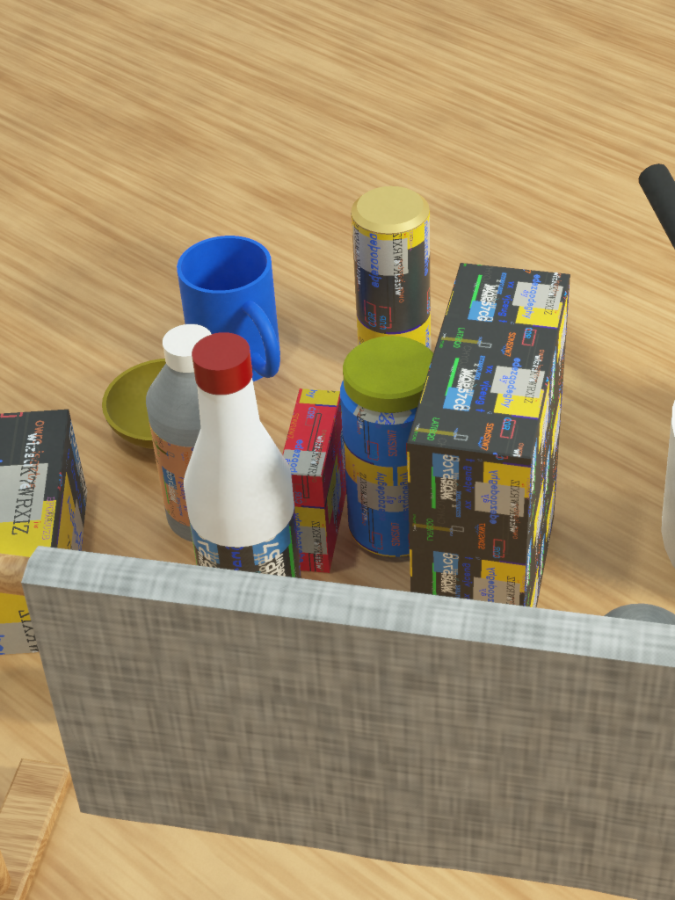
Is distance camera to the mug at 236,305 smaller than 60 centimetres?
nope

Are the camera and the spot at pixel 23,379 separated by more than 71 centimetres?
yep

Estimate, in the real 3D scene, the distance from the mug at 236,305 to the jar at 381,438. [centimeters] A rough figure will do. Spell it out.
twenty-one centimetres

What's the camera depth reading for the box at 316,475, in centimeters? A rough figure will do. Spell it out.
ninety-four centimetres

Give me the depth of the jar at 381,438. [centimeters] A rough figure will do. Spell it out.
ninety-three centimetres

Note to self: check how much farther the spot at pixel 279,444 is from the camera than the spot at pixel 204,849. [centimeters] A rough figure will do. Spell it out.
twenty-three centimetres

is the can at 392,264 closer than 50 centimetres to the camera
nope

